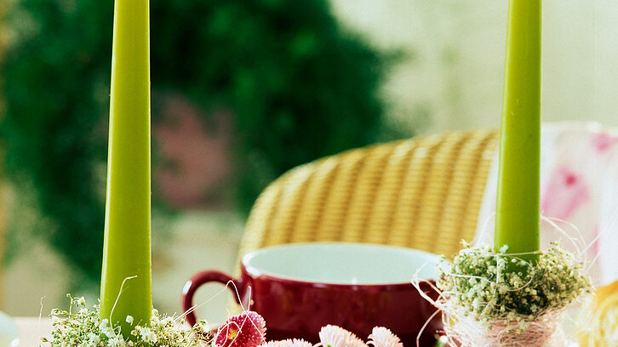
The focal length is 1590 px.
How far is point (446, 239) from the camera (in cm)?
157.4
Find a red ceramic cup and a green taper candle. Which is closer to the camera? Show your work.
Red ceramic cup: at (334, 290), depth ≈ 97.2 cm
Green taper candle: at (129, 138), depth ≈ 78.3 cm
Comparison: 78.3 < 97.2
Closer to the camera: green taper candle
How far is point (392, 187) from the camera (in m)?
1.62
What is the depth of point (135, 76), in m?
0.78
